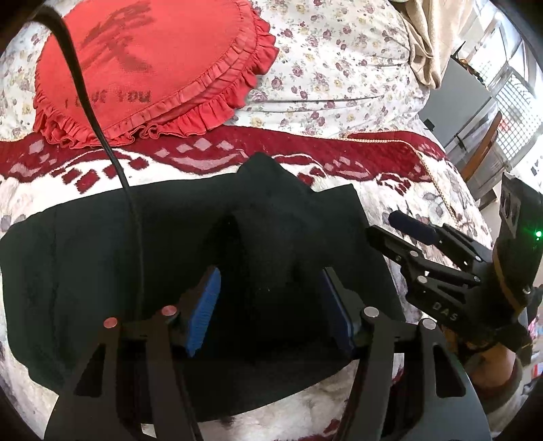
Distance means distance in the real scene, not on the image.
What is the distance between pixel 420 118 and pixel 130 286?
44.74 inches

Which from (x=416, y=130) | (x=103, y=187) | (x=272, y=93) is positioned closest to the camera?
(x=103, y=187)

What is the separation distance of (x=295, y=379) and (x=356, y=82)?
0.62 m

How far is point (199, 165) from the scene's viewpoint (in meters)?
0.23

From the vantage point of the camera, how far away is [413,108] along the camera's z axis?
0.59 metres

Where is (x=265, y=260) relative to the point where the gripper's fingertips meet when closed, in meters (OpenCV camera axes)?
(-0.002, -0.007, 0.022)

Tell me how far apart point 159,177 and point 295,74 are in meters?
0.36

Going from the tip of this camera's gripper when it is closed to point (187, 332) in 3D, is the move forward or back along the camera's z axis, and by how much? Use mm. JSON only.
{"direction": "back", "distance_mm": 64}

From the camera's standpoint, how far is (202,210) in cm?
16.4

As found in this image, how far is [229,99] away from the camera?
283 millimetres

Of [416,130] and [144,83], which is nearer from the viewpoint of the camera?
[144,83]

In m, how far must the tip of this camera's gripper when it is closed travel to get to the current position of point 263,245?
0.03

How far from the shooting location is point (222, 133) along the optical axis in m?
0.29

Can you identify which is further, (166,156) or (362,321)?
(166,156)

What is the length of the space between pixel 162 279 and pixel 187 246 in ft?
0.10

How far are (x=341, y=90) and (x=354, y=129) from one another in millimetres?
121

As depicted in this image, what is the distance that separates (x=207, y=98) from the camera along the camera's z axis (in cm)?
26.0

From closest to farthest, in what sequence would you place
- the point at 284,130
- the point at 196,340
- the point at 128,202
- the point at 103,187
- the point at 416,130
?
the point at 196,340, the point at 128,202, the point at 103,187, the point at 284,130, the point at 416,130

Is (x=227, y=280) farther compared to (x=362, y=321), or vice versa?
(x=227, y=280)

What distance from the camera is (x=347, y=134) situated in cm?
49.2

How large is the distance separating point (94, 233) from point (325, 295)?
0.513 feet

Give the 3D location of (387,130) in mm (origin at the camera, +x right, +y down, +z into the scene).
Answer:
(359, -279, 516)

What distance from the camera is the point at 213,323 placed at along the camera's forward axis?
12.4 cm

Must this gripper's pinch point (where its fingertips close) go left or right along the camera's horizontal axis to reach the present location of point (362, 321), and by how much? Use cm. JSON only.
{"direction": "right", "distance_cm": 3.8}

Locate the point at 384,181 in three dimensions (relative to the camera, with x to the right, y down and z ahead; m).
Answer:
(0.251, -0.087, 0.401)

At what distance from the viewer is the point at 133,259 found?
4.68 inches

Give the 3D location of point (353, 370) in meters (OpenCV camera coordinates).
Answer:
(0.087, 0.152, 0.161)
